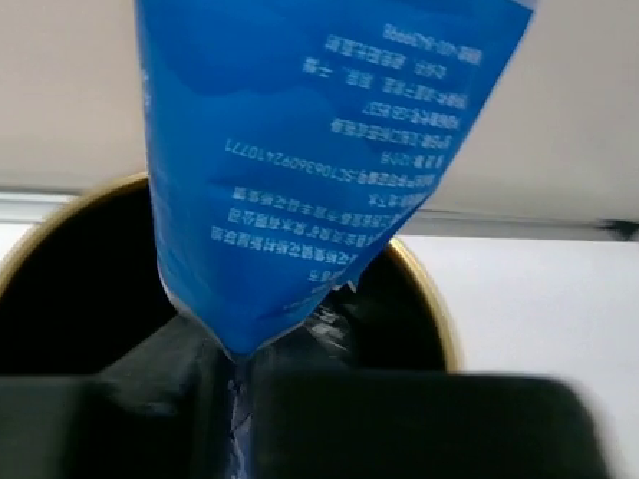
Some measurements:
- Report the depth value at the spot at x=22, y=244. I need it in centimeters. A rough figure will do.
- 25 centimeters.
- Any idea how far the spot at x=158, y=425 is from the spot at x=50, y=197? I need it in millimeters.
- 611 millimeters.
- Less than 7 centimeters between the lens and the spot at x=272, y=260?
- Nope.
